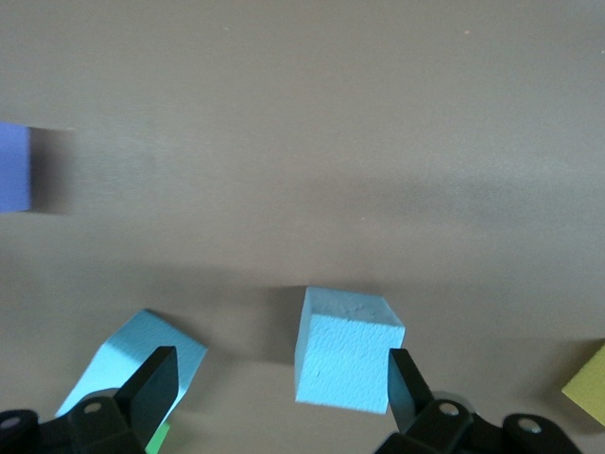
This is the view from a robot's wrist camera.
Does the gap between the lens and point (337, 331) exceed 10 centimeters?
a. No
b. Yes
b.
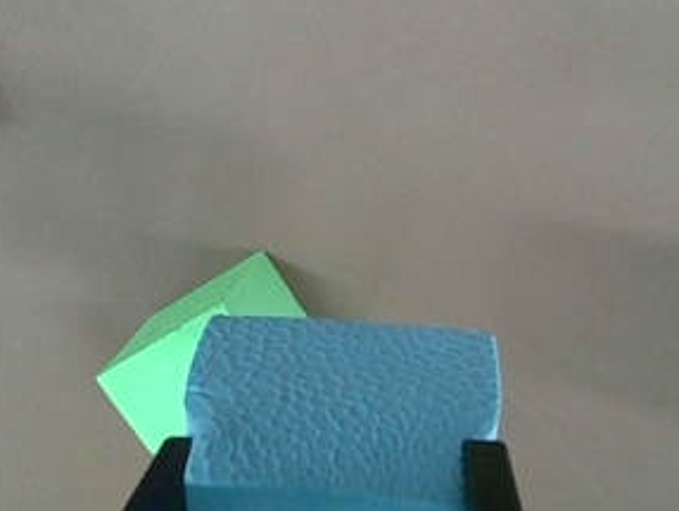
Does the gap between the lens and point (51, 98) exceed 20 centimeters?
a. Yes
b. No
a.
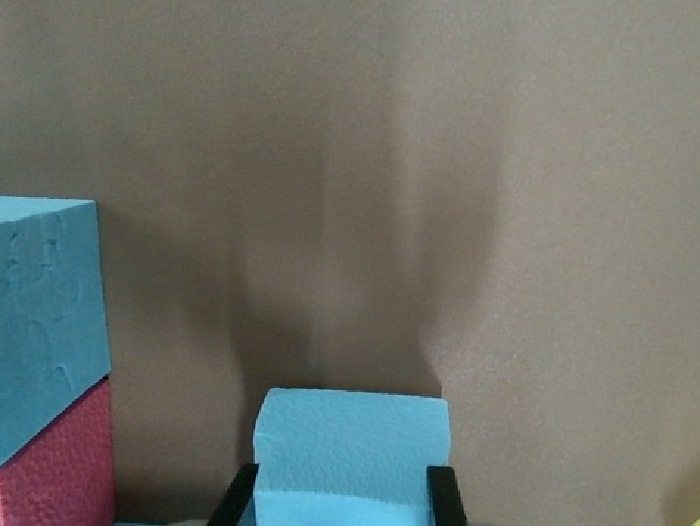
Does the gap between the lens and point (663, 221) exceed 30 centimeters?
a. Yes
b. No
b.
